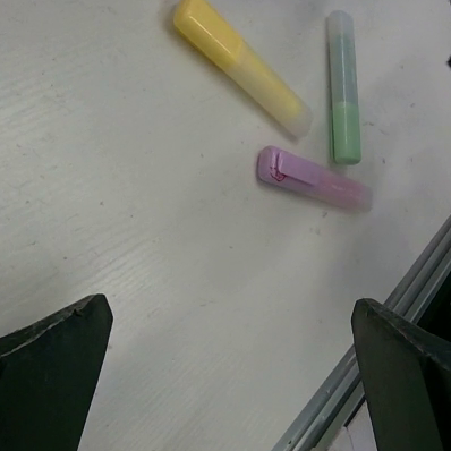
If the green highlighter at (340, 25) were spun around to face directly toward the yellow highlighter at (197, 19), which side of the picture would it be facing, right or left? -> left
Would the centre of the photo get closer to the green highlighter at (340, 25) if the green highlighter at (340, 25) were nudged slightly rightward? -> no
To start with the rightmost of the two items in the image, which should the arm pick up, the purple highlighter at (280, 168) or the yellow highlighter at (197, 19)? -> the purple highlighter
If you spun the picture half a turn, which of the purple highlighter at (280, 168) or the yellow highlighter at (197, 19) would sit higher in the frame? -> the purple highlighter
